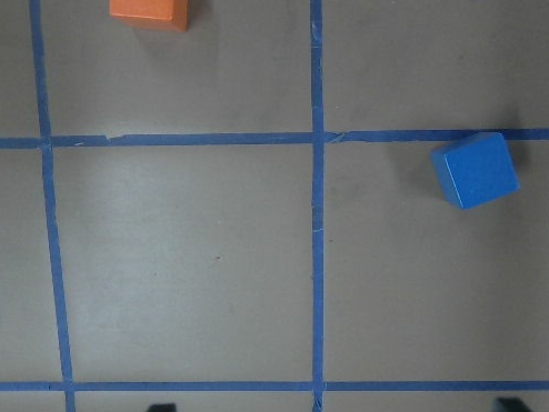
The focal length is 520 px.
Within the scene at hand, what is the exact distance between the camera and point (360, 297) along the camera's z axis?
475mm

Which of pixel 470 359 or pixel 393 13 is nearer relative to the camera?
pixel 393 13

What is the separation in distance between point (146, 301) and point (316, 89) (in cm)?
25.0

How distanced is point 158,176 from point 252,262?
0.116 m

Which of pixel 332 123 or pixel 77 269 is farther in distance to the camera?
pixel 77 269

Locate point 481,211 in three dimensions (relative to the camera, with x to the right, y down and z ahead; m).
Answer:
(0.186, 0.005, 0.458)

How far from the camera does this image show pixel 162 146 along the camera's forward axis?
0.466m

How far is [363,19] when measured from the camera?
44.2cm

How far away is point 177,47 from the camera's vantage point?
45.4 cm

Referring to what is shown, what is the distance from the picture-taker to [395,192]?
0.460 metres

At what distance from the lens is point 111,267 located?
48.4 centimetres

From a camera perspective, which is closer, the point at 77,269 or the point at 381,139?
the point at 381,139

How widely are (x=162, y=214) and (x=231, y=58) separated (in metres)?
0.152

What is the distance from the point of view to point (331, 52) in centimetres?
44.7

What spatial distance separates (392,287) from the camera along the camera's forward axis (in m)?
0.472

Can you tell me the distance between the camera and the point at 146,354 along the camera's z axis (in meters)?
0.494

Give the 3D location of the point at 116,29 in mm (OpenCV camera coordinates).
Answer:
(-136, -152, 455)

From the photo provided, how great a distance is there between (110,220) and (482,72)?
1.163 ft

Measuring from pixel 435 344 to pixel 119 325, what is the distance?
0.300 metres

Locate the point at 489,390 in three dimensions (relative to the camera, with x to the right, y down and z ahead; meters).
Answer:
(0.206, 0.177, 0.481)

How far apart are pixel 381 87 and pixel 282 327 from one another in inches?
9.29
